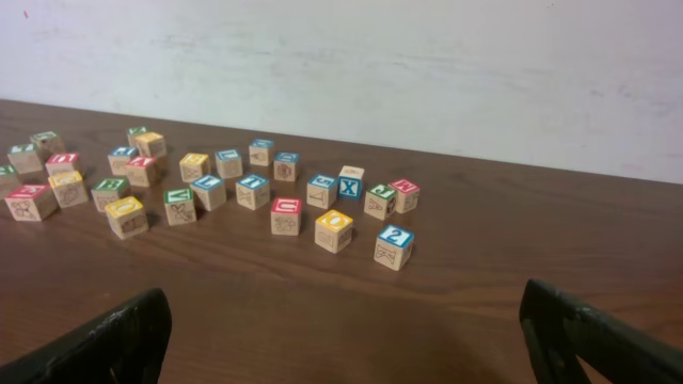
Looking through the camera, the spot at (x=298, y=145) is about 603 millimeters away.
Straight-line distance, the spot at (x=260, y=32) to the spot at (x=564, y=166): 554 millimeters.
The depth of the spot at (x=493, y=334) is 292 millimeters.
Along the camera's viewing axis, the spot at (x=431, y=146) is 608 millimeters out.
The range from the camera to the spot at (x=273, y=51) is 573 millimeters.
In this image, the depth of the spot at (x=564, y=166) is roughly 583 millimeters.
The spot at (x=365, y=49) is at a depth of 548 millimeters.
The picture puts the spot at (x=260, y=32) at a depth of 562 millimeters.
